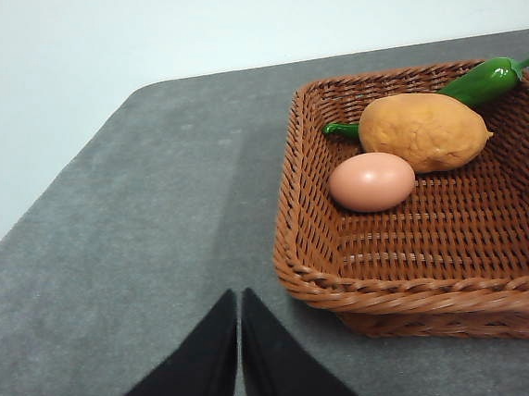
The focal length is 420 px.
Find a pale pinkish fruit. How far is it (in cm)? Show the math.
Pixel: (371, 181)
Endpoints: (328, 182), (415, 182)
Span in the image = 415 − 328 = 87 px
Real span ≈ 6.0 cm
Distance from the camera = focal length × real span / span in the image = 420 × 6.0 / 87 = 29.0 cm
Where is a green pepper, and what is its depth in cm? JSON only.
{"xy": [484, 80], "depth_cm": 34.3}
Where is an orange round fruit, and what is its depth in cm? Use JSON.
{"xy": [424, 130], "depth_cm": 30.7}
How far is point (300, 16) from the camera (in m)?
0.666
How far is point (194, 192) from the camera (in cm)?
40.3
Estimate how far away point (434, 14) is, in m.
0.649
